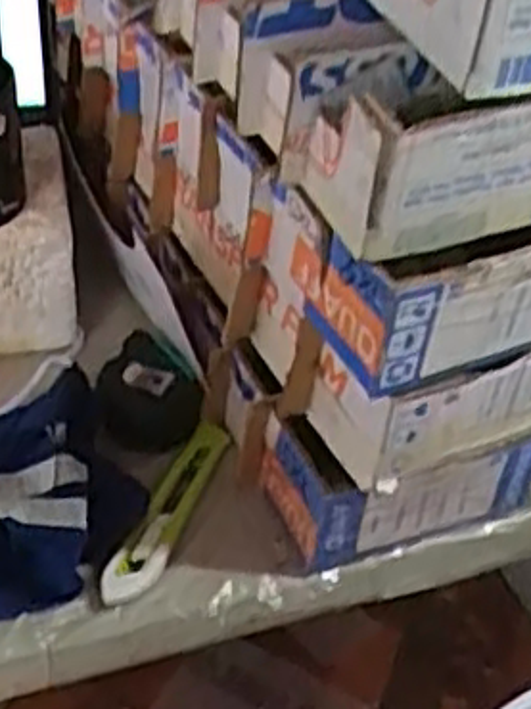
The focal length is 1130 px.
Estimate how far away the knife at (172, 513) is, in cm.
70.3
